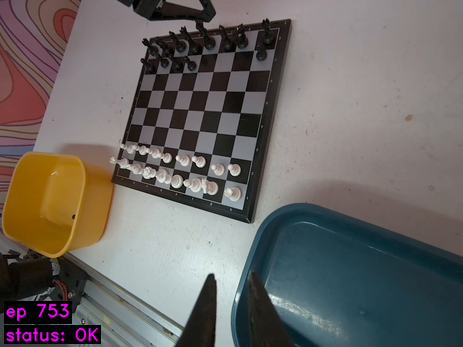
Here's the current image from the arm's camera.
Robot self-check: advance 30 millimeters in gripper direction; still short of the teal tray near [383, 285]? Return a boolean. True
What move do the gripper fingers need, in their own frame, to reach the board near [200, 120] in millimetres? 45 millimeters to the left, 16 millimeters up and 257 millimeters forward to reach the board near [200, 120].
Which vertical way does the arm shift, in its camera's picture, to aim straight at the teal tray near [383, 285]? Nudge it down.
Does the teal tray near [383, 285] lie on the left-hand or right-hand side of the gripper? My answer: right.
